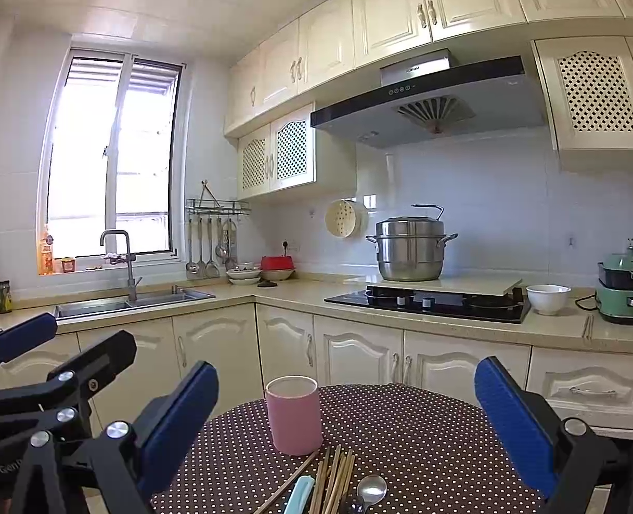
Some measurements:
Q1. is the surface at (258, 263) more distant from the lens than the surface at (503, 513)
A1. yes

Q2. is the dotted table located at (428, 448) more distant from the lens than the surface at (533, 147)
A2. no

Q3. is the surface at (179, 277) more distant from the lens than the surface at (485, 513)
A3. yes

